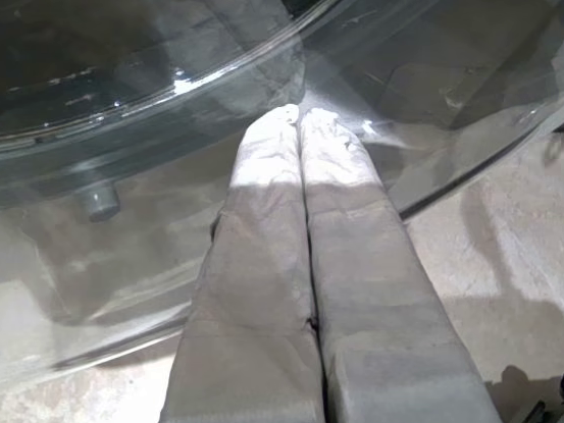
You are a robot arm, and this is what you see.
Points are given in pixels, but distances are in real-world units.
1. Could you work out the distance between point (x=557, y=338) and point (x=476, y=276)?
Straight line: 10.2 cm.
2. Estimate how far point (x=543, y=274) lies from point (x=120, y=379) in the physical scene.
Roughly 46.5 cm.
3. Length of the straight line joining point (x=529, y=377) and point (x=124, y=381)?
About 41.6 cm, straight-line.
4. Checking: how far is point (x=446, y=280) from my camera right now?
73.6 cm or so.
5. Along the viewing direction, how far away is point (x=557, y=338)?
Roughly 72.3 cm.
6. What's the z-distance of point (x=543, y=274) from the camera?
Estimated at 74.5 cm.
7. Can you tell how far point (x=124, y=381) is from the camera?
About 67.6 cm from the camera.
